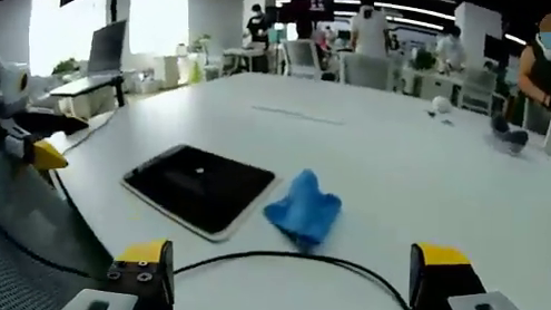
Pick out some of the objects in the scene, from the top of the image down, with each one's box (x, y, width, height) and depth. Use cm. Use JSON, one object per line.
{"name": "black computer monitor", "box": [88, 20, 39, 54], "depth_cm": 77.9}
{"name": "green potted plant", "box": [188, 33, 22, 21], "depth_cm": 394.5}
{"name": "white office chair", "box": [284, 40, 39, 40], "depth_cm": 236.5}
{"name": "white office chair", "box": [204, 40, 21, 40], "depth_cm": 370.0}
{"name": "green potted plant", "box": [412, 49, 24, 22], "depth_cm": 282.9}
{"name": "white office chair", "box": [340, 54, 50, 36], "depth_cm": 181.4}
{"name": "blue cloth", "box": [264, 169, 78, 83], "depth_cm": 27.0}

